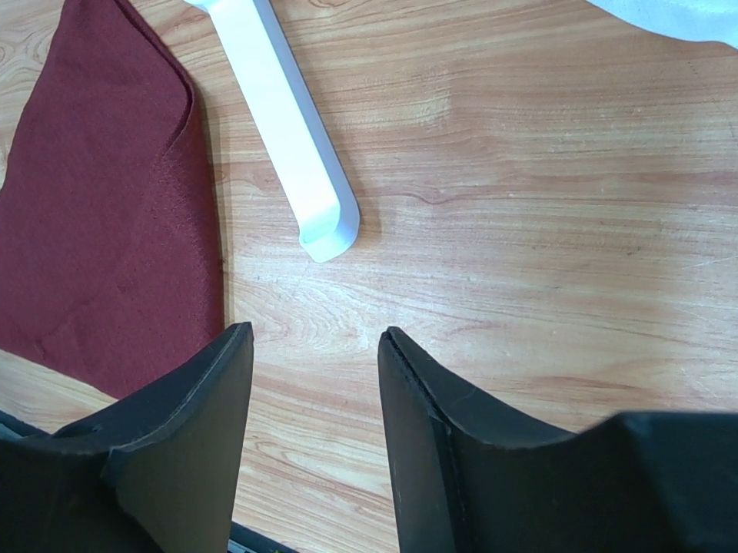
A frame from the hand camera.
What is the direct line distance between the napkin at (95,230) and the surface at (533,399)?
35.0 centimeters
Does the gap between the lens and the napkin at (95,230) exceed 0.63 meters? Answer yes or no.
no
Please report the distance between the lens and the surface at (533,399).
25.2 centimeters
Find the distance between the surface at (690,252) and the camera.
21.2 centimeters
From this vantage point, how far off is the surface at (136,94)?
33.7 centimeters
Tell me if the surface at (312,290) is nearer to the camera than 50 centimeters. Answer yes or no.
yes
